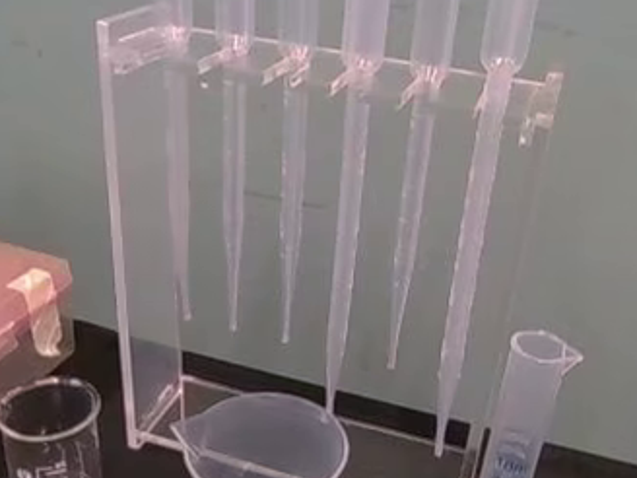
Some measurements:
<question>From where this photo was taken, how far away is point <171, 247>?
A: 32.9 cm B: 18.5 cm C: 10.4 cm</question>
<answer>A</answer>
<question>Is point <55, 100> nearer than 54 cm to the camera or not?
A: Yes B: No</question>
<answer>B</answer>
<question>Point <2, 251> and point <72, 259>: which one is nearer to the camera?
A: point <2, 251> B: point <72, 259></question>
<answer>A</answer>
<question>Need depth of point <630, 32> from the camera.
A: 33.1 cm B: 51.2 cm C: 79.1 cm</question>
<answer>B</answer>
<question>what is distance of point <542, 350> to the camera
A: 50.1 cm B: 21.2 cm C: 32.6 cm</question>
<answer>B</answer>
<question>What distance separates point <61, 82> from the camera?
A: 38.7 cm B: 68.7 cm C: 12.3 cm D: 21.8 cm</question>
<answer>B</answer>
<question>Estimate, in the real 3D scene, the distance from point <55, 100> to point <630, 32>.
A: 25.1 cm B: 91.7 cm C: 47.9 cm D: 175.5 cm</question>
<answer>C</answer>
